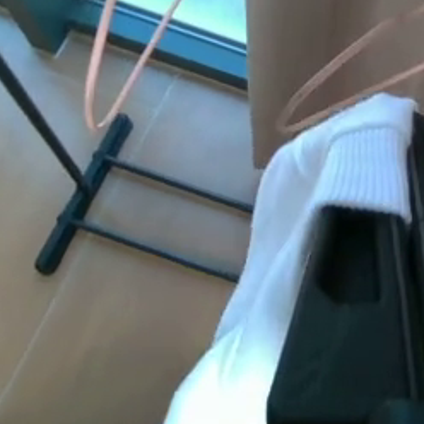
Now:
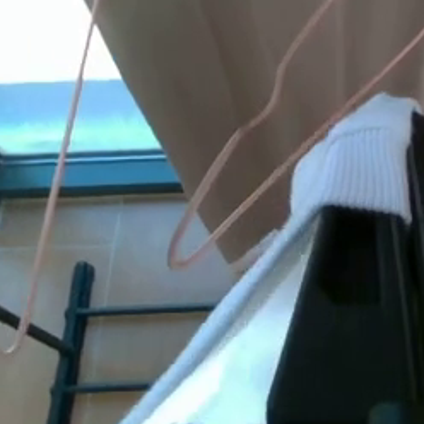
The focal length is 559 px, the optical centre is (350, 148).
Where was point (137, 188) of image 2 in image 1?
[197, 68]
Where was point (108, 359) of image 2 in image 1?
[117, 210]
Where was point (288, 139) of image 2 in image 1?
[364, 70]
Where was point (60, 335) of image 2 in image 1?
[83, 171]
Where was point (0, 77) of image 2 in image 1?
out of view
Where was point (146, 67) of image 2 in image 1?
out of view
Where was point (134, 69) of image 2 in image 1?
out of view
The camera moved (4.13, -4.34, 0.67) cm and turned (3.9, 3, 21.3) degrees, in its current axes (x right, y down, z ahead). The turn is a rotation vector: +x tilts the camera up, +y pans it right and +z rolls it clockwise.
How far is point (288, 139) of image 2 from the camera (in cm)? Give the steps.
In image 1: (364, 70)
Lens distortion: small
Corrected for the turn = (364, 70) rotated by (-3.9, -3, -21.3) degrees = (313, 113)
Shift in y = 113 - 139 = -26 px
Pixels from centre = 113 - 148 = -35 px
Depth = (focal length · move down - pixels from centre · move ahead) / shift = (559 · (-4.34) - (-35) · 0.67) / (-26) = (-2426.06 - (-23.45)) / (-26) = -2402.61 / (-26) = 92.4 cm
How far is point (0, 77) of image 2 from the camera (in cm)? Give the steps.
In image 1: out of view, so can't triangulate
Depth ≈ 115.6 cm
